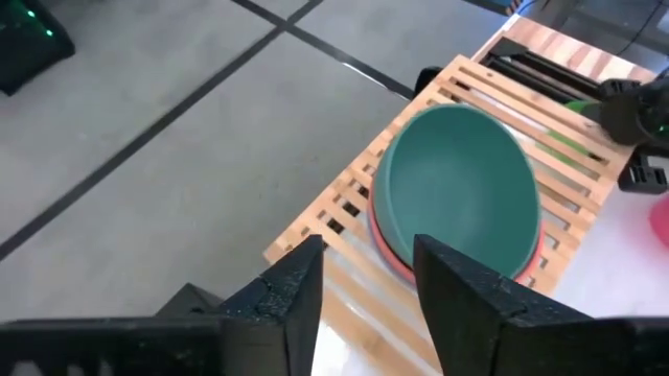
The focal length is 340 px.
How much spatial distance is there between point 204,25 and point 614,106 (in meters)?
2.304

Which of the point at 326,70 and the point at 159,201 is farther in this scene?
the point at 326,70

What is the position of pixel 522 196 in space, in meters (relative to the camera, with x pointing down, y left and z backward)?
(0.005, -0.159, -0.290)

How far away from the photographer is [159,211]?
1.528 meters

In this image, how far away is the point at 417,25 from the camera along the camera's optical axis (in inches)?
81.12

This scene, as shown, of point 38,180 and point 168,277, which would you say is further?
point 38,180

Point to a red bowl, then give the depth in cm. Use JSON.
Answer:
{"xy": [392, 260], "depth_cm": 26.2}

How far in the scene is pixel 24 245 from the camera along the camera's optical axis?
1484 millimetres

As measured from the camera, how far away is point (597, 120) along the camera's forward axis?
0.439 metres

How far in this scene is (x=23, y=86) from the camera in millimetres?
1963

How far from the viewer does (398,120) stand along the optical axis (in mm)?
458

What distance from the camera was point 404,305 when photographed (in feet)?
1.147

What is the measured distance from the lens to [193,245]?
1.441m

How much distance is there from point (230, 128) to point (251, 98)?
0.721ft

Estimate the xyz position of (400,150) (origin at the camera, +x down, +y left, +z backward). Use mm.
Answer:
(-33, -53, -281)

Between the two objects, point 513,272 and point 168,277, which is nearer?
point 513,272

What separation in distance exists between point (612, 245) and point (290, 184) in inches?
48.05

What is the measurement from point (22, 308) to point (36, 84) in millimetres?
1355
